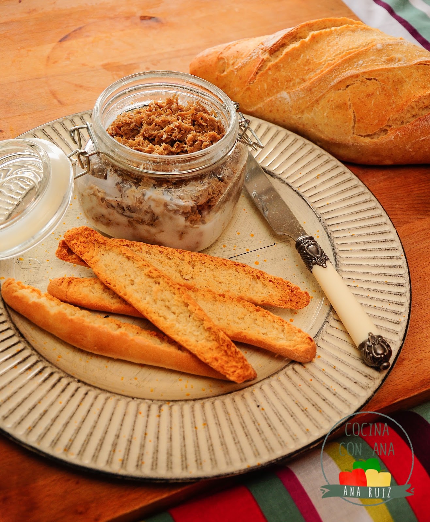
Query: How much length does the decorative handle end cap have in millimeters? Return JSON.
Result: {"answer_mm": 26}
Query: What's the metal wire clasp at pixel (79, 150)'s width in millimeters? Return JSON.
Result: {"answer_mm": 20}
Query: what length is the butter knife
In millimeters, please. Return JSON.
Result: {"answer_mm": 173}
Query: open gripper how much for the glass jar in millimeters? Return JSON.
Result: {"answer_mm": 112}
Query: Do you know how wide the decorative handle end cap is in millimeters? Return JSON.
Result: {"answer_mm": 18}
